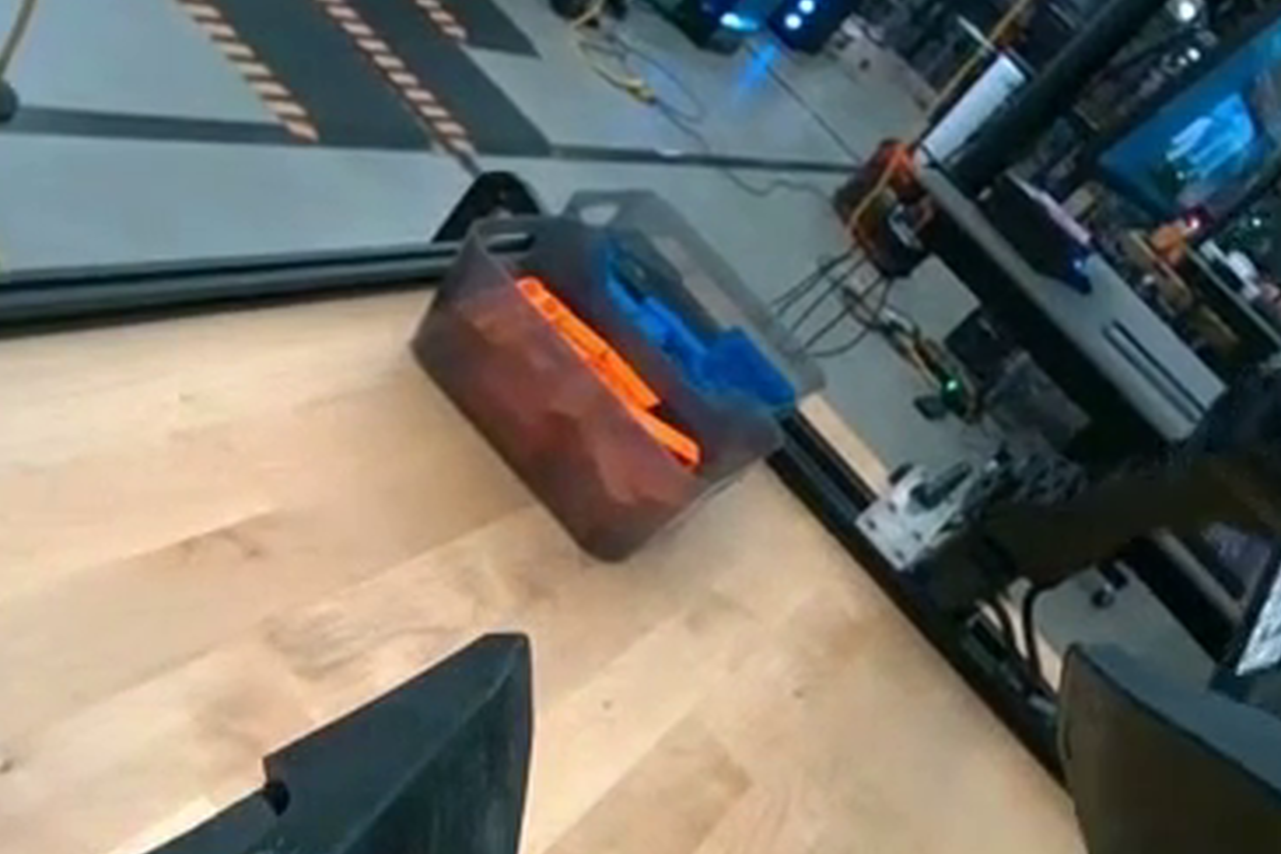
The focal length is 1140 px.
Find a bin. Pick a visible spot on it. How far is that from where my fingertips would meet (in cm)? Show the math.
Where the fingertips would meet: at (796, 705), depth ≈ 11.0 cm
Bin: at (617, 295), depth ≈ 75.0 cm
Forward = object depth - fingertip depth = 75.0 - 11.0 = 64.0 cm
Right of the fingertips ≈ -5.9 cm
Down from the fingertips ≈ -15.8 cm
Straight-line distance = √(forward² + right² + down²) = √(64.0² + (-5.9)² + (-15.8)²) = 66.2 cm
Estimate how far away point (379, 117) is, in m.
2.665
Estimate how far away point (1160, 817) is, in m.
0.085
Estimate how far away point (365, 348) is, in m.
0.621
